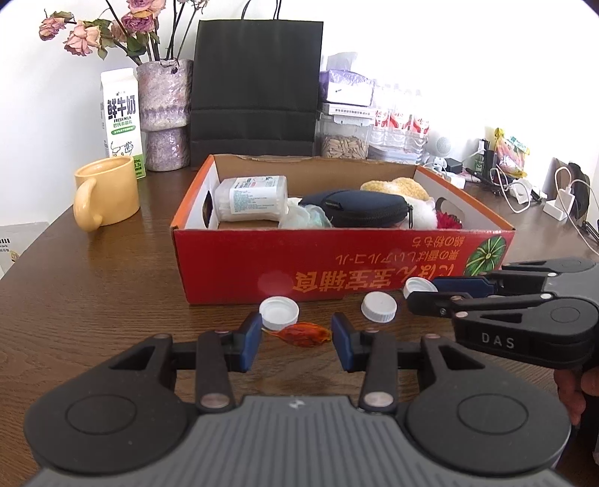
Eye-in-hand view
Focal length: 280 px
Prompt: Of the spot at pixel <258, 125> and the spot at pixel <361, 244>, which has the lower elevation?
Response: spot at pixel <361, 244>

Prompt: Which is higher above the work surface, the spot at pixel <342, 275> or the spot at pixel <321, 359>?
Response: spot at pixel <342, 275>

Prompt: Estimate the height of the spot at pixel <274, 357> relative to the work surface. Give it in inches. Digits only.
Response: 0.0

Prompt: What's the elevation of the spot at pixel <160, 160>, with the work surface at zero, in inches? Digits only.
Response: 1.0

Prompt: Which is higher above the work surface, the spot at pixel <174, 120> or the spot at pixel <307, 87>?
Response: spot at pixel <307, 87>

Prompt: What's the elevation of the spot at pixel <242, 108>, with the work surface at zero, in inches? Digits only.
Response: 5.0

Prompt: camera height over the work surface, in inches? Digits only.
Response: 6.3

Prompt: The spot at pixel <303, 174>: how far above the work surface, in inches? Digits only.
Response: 1.7

